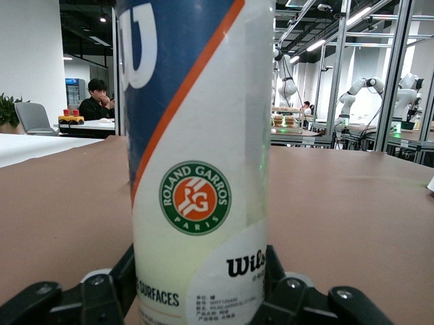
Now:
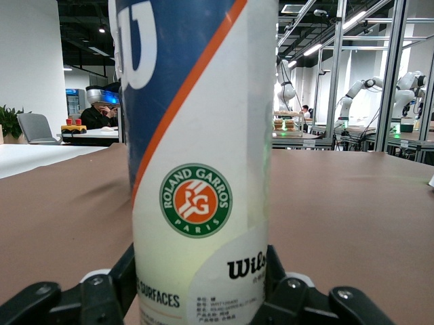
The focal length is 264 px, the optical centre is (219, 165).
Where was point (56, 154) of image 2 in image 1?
[50, 146]
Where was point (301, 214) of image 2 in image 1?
[295, 217]
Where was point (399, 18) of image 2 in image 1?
[404, 17]
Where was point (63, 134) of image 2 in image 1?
[60, 124]
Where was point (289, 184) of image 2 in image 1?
[285, 183]
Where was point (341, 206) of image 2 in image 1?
[336, 209]
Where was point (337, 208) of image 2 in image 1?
[332, 211]
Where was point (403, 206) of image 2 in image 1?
[400, 210]
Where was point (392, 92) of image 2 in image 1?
[393, 92]
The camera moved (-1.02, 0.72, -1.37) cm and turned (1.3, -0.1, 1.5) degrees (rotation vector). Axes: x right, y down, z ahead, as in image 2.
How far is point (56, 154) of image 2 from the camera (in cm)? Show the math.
Same point in image 1: (50, 146)
Lens distortion: small
Without the rotation = (50, 146) rotated by (-1.3, 0.1, -1.5) degrees = (50, 156)
Parallax in x = 50 - 56 = -6 px, too small to triangulate
Estimated depth ≈ 91.9 cm
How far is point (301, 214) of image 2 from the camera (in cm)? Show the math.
Same point in image 1: (295, 217)
Lens distortion: small
Without the rotation = (295, 217) rotated by (-1.3, 0.1, -1.5) degrees = (297, 221)
Parallax in y = 221 - 214 = 7 px, too small to triangulate
Estimated depth ≈ 41.5 cm
